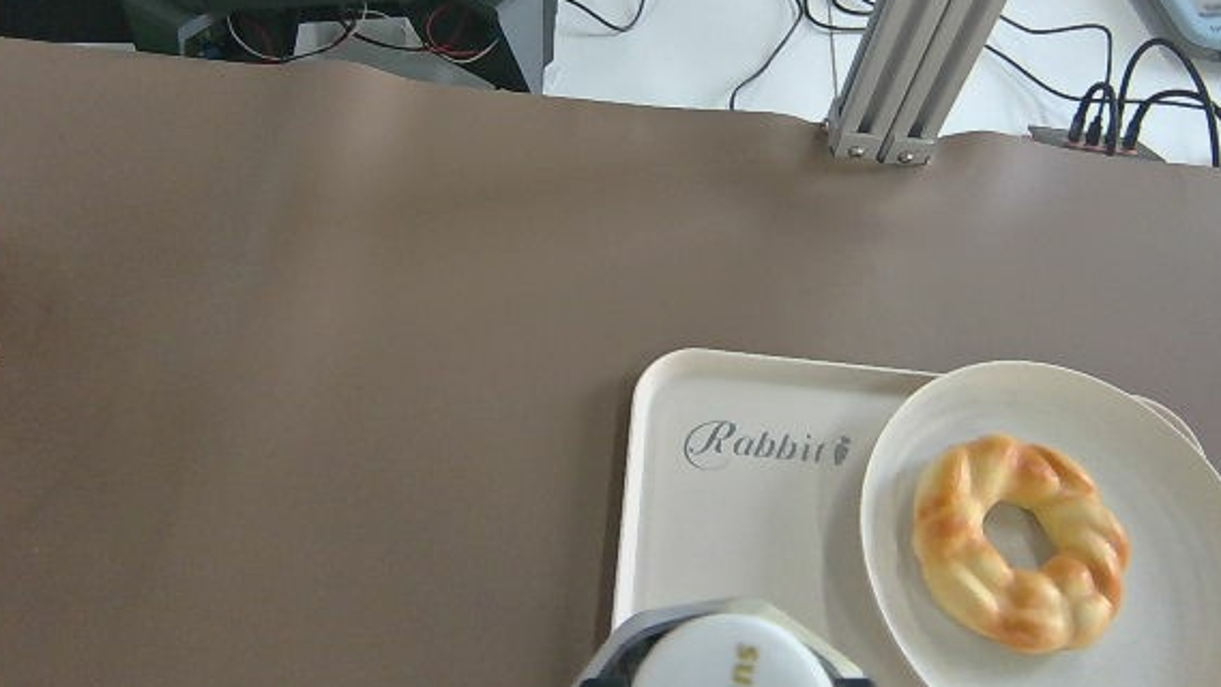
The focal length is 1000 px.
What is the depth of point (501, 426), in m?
0.508
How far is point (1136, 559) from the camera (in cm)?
49.8
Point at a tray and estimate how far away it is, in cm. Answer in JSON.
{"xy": [749, 445], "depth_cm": 51.5}
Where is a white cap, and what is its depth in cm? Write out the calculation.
Location: (726, 660)
Edges: (642, 663), (818, 663)
Apparent size = 818 - 642 = 176 px
Actual size ≈ 2.9 cm
Distance from the camera = focal length × actual size / apparent size = 1000 × 2.9 / 176 = 16.5 cm
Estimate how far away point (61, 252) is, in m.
0.542
